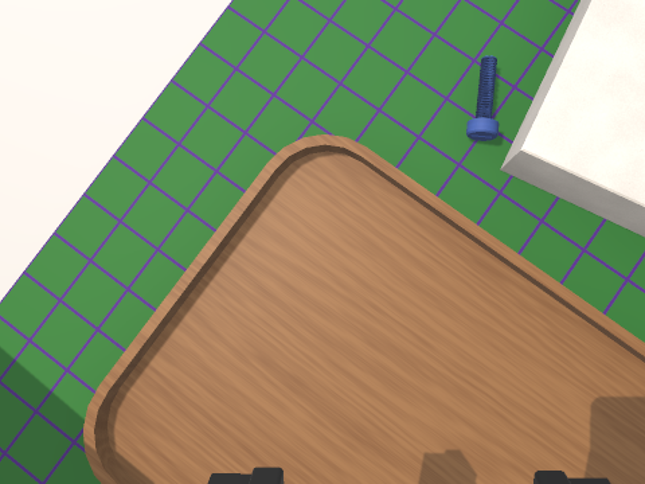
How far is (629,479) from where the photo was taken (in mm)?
218

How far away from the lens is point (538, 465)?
22.3 centimetres

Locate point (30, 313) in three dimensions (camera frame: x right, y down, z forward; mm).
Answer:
(-146, 36, 258)

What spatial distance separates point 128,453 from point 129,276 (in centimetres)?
8.5

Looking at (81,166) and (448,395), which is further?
(81,166)

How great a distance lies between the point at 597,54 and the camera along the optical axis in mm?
206

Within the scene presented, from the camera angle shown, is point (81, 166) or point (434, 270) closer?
point (434, 270)

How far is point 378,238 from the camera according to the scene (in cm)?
24.1

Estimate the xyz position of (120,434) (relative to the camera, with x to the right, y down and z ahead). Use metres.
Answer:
(-0.097, 0.093, 0.244)

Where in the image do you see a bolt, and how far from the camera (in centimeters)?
[484,104], 23.4 centimeters

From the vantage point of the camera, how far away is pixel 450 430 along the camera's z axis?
0.228 metres

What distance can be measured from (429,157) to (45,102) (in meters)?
0.203

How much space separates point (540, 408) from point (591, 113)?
0.444 ft

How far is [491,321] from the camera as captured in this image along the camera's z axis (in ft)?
0.759

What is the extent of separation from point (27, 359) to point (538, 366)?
250 mm

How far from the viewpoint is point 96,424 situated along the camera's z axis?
0.235 metres

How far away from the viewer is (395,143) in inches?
9.75

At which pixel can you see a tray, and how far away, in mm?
[390, 354], 235 mm
